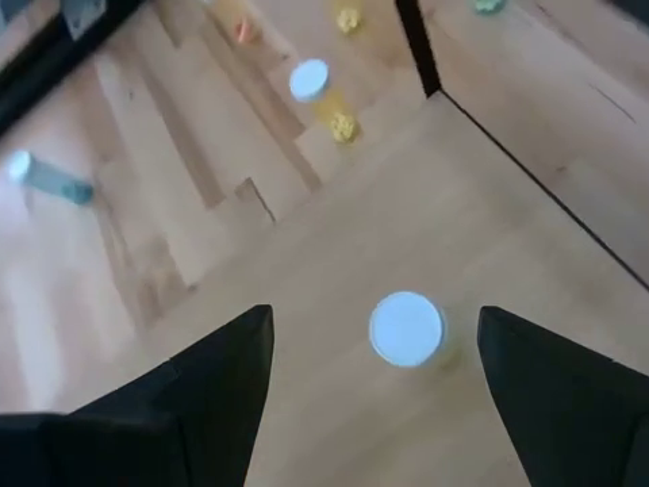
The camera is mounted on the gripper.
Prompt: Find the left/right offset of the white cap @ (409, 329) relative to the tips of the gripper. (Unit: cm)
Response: Roughly 1.4 centimetres right for the white cap @ (409, 329).

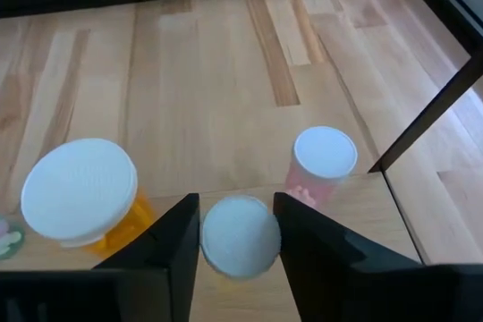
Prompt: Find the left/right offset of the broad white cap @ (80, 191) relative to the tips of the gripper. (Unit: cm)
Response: Roughly 6.3 centimetres left for the broad white cap @ (80, 191).

